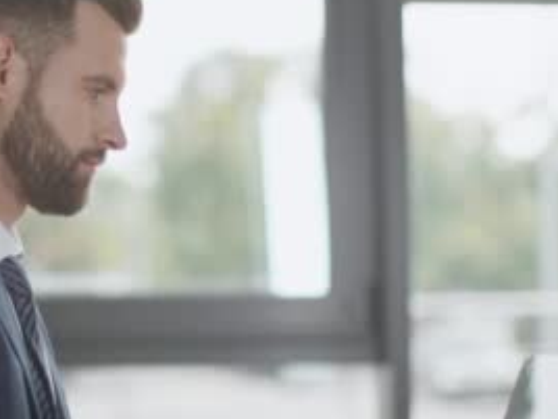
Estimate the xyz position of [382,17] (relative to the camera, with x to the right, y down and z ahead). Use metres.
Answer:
(0.18, -0.33, 2.29)

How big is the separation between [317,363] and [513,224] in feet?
9.19

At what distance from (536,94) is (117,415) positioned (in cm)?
180

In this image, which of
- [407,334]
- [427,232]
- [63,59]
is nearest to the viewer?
[63,59]

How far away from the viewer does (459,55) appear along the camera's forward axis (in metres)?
2.77

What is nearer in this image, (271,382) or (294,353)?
(294,353)

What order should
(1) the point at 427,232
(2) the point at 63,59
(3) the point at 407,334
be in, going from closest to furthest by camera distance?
1. (2) the point at 63,59
2. (3) the point at 407,334
3. (1) the point at 427,232

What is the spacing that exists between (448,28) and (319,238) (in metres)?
0.59

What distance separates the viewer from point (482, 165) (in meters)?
4.44

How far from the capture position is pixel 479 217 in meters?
4.82

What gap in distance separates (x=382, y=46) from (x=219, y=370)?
0.63 metres

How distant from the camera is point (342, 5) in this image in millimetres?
2313

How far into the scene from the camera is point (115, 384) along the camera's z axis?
2.58m

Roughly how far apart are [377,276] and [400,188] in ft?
0.51

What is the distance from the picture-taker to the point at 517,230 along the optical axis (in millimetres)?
4937

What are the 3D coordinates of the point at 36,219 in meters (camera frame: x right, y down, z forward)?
(-0.45, 0.02, 2.40)

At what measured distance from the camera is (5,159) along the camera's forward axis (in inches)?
53.7

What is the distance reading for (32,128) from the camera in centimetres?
137

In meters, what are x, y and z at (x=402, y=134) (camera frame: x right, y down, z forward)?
(0.21, -0.13, 2.27)

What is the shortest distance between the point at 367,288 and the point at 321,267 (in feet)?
0.29

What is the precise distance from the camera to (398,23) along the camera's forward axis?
229 cm

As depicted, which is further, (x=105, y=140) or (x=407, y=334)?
(x=407, y=334)

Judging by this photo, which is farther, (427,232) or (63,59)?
(427,232)
